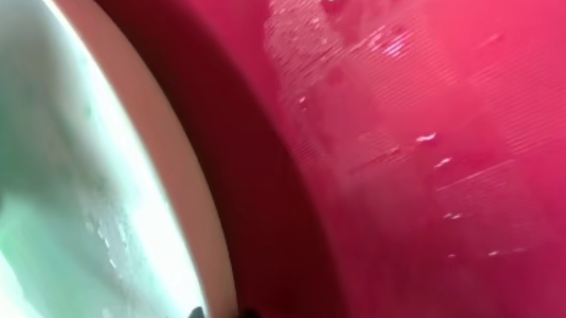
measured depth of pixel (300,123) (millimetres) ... 83
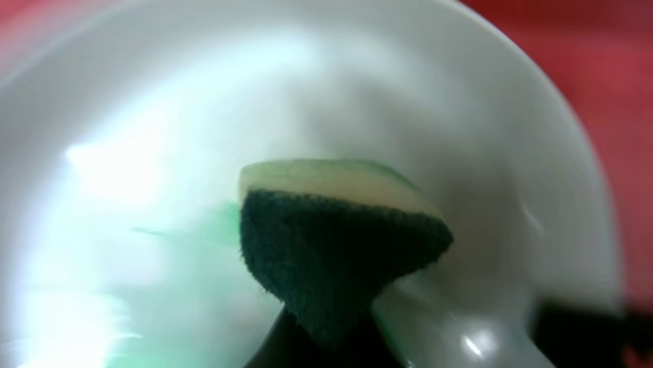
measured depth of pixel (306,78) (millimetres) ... 89
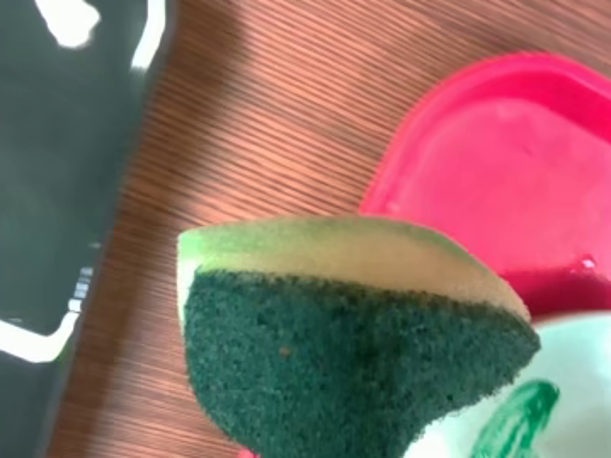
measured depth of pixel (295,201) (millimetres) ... 206
